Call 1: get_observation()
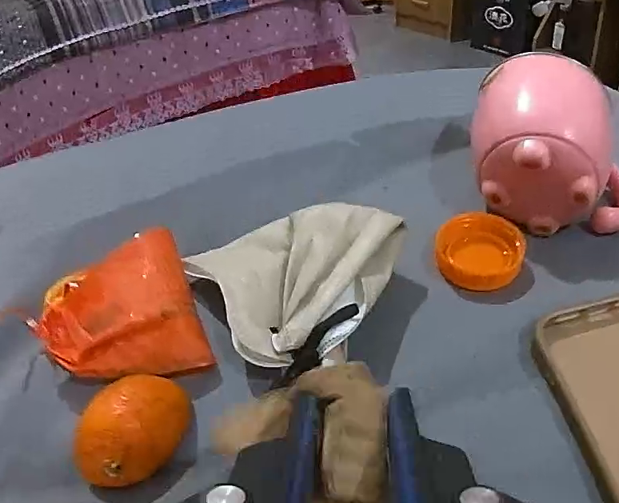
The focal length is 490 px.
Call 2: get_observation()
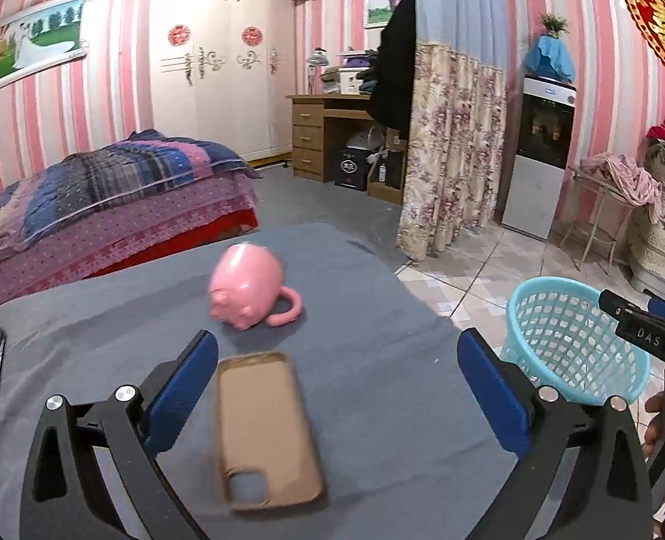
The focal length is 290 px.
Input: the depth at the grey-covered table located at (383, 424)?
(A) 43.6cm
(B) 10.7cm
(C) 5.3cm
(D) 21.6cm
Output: (D) 21.6cm
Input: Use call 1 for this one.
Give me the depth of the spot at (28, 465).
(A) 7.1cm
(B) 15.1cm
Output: (B) 15.1cm
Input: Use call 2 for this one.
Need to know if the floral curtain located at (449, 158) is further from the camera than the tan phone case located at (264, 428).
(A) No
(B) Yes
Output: (B) Yes
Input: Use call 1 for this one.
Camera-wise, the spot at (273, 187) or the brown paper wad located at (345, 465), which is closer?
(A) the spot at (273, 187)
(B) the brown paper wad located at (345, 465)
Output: (B) the brown paper wad located at (345, 465)
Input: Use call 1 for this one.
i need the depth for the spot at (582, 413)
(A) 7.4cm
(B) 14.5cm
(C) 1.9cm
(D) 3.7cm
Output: (B) 14.5cm
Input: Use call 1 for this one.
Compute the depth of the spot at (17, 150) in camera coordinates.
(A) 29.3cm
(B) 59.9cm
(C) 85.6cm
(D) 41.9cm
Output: (C) 85.6cm
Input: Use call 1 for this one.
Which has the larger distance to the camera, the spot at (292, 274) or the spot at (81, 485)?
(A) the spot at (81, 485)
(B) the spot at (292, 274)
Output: (B) the spot at (292, 274)
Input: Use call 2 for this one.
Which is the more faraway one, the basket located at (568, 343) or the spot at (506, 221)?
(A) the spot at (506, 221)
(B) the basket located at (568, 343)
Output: (A) the spot at (506, 221)
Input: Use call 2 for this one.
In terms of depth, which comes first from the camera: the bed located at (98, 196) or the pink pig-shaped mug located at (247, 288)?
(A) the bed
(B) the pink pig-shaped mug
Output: (B) the pink pig-shaped mug
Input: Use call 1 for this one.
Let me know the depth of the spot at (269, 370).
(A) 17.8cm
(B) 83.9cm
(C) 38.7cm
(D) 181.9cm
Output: (A) 17.8cm
